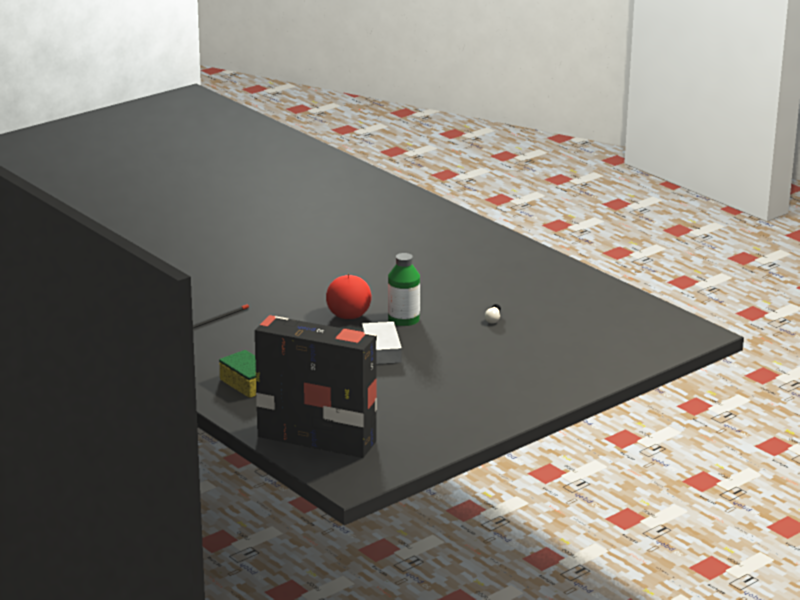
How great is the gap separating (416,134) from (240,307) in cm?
253.4

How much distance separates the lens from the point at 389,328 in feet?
11.48

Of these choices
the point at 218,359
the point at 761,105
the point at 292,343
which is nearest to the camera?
the point at 292,343

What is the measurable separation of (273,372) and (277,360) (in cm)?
2.4

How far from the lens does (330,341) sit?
309.0cm

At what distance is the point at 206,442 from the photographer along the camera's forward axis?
4381mm

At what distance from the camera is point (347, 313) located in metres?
3.56

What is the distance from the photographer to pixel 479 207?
5.57 meters

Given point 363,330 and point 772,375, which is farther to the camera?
point 772,375

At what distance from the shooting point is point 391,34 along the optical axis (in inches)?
245.48

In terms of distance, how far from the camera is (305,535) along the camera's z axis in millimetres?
4045

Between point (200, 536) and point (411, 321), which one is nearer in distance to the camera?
point (200, 536)

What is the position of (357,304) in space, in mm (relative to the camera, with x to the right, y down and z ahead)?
(-76, 8, 3554)

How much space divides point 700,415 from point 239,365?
1.51m

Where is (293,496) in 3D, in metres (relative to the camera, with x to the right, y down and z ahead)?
(-0.225, 0.416, 4.181)

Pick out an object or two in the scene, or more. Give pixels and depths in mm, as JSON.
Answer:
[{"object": "box", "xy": [316, 385], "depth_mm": 3124}, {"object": "bottle", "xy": [404, 292], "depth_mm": 3541}]

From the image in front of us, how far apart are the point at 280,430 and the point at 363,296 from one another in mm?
449

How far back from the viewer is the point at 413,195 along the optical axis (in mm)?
4113
